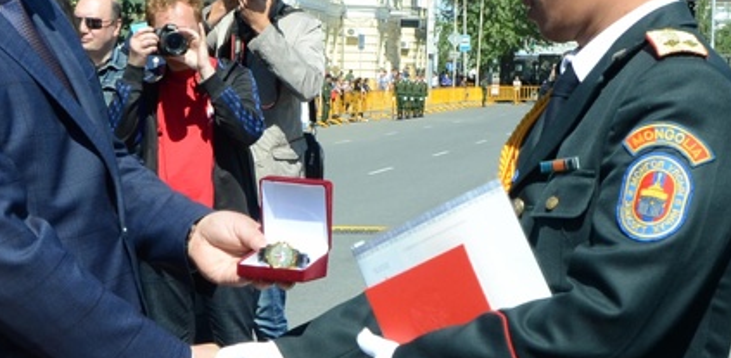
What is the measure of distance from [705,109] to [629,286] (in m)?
0.33

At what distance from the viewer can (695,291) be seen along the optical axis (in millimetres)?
2374

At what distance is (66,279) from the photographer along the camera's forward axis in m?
2.50

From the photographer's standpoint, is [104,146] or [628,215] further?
[104,146]

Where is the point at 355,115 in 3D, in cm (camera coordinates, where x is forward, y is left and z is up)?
(5011, 35, 219)

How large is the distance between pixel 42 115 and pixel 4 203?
229mm

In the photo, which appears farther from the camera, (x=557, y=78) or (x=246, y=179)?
(x=246, y=179)

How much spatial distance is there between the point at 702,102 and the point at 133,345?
1058 mm

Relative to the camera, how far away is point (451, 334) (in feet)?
8.06

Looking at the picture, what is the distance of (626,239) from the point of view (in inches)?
92.1

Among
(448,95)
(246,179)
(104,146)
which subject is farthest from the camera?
(448,95)

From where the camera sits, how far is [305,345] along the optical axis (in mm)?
2688

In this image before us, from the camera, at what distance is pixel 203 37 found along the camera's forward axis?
6.09m

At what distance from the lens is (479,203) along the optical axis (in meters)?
2.45

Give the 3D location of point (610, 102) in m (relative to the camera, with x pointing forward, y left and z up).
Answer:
(2.50, -0.42, 0.13)

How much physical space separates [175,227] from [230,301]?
3.29 metres

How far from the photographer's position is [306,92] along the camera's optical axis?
655 cm

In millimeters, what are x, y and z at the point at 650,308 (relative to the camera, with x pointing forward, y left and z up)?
(2334, -453, -206)

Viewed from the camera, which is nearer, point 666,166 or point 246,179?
point 666,166

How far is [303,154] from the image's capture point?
23.1ft

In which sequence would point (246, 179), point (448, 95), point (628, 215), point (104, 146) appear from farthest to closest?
point (448, 95)
point (246, 179)
point (104, 146)
point (628, 215)

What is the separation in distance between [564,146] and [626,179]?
21 centimetres

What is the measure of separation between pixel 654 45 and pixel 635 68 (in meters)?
0.05
